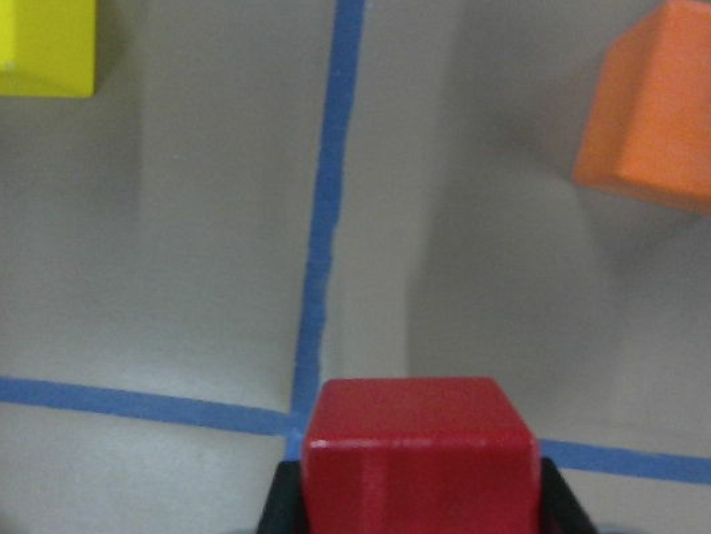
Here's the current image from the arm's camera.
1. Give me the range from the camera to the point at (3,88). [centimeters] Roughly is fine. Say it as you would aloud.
Twenty centimetres
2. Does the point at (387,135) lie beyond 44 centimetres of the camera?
Nope
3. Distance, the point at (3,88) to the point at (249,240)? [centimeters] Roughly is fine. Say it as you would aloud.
Nine centimetres
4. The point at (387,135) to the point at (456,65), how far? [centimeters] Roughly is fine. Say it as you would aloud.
Three centimetres
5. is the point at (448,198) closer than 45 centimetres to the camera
Yep
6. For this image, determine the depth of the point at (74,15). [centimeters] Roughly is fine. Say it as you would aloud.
Twenty centimetres
